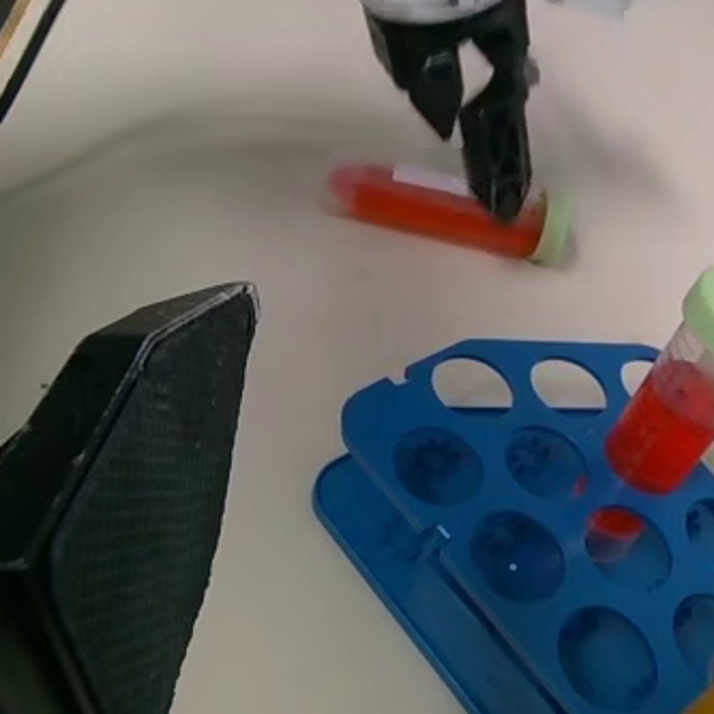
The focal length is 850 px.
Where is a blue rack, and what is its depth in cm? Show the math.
Position in the image: (575, 648)
Endpoints: (394, 382), (707, 663)
Size in the image = √((707 - 394)² + (663 - 382)²) = 421 px
Physical size ≈ 12.1 cm
Depth = focal length · physical size / size in the image = 850 · 12.1 / 421 = 24.4 cm
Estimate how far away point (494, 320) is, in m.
0.366
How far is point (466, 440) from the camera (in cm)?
26.0
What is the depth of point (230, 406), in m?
0.091
